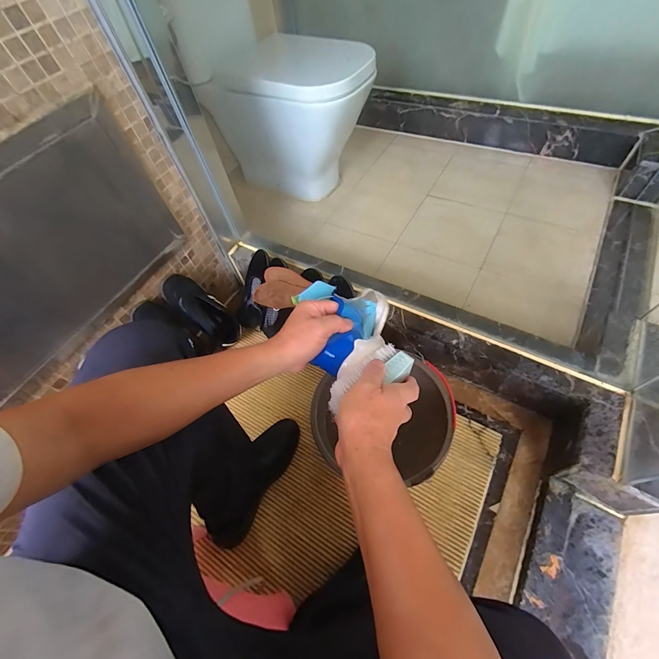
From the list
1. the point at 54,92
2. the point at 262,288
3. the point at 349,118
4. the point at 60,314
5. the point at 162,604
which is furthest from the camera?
the point at 349,118

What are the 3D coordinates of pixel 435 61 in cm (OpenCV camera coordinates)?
(44.5, -112.6, 135.9)

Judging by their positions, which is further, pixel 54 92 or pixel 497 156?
pixel 497 156

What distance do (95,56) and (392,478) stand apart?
85.9 centimetres

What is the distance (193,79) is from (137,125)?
0.64m

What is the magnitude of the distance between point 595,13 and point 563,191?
597mm

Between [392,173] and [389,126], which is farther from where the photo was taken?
[389,126]

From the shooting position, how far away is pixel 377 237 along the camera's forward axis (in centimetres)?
118.3

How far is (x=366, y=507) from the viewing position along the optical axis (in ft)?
0.91

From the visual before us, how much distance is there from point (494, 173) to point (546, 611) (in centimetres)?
141.8

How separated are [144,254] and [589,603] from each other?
44.61 inches

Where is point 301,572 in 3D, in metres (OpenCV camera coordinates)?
(-0.056, 0.492, 0.655)

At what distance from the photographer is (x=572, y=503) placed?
25.64 inches

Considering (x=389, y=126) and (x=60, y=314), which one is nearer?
(x=60, y=314)

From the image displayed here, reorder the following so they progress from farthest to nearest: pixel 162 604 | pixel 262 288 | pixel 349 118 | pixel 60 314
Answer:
1. pixel 349 118
2. pixel 262 288
3. pixel 60 314
4. pixel 162 604

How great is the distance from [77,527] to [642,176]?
1709mm

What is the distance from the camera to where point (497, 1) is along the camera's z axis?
1.18 m

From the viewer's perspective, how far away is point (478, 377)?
802 mm

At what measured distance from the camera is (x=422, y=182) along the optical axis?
4.395 ft

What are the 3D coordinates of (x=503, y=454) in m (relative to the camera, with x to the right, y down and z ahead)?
(0.400, 0.288, 0.744)

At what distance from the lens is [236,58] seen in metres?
1.12

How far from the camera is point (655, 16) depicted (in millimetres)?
1095

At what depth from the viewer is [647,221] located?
3.573 feet
